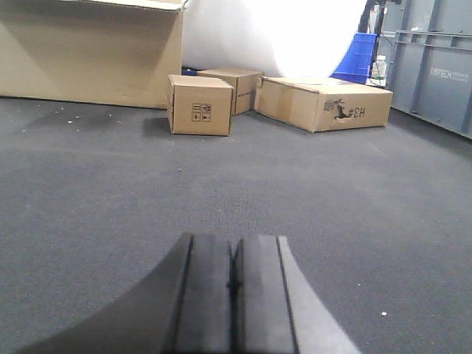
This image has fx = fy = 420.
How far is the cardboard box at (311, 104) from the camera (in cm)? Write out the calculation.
True span ≈ 31.5 cm
Edge pixels: (255, 104), (390, 106)
Apparent span = √((390 - 255)² + (106 - 104)²) = 135 px
Distance = focal length × true span / apparent span = 420 × 31.5 / 135 = 98.0 cm
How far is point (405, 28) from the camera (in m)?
1.19
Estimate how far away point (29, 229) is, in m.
0.42
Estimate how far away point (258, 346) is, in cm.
7.5
